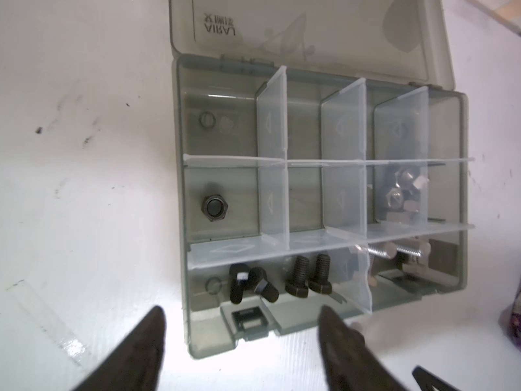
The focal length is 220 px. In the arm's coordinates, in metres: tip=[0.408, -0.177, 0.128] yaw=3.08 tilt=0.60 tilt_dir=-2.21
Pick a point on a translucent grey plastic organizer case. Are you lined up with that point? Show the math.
Translucent grey plastic organizer case: pixel (208, 338)
Going straight down, the gripper lands at: (200, 256)
Offset right in the image ≈ 0.001 m
Offset up in the image ≈ -0.051 m
Image right, in the arm's axes = (cos(yaw), sin(yaw)) = (cos(3.08), sin(3.08)) = (-0.998, 0.062)
Image up, in the arm's axes = (-sin(yaw), cos(yaw)) = (-0.062, -0.998)
Move = offset right * image right + offset up * image up = 0.001 * (-0.998, 0.062) + (-0.051) * (-0.062, -0.998) = (0.002, 0.051) m
Goal = tip + move = (0.408, -0.177) + (0.002, 0.051) = (0.410, -0.126) m
Length of the move = sqrt(0.002^2 + 0.051^2) = 0.051 m
Lined up (within 0.02 m)? 0.051 >= 0.02, so no
